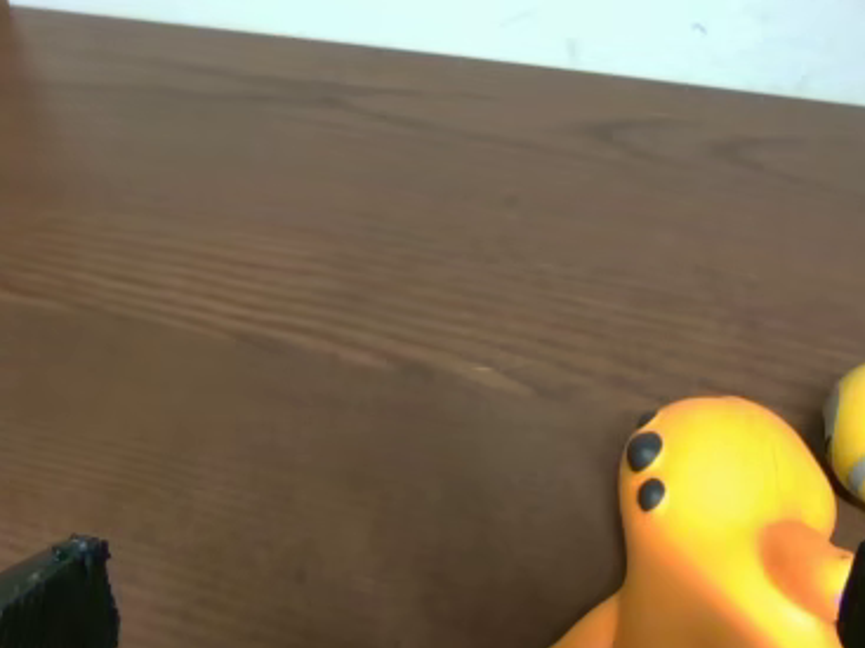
The orange toy lands on which side, left or right, if the image is flipped top-to-bottom?
Answer:
right
With the camera turning leftward, would whatever is at the centre of the current view leave the shot later or earlier than the orange toy?
Answer:
later
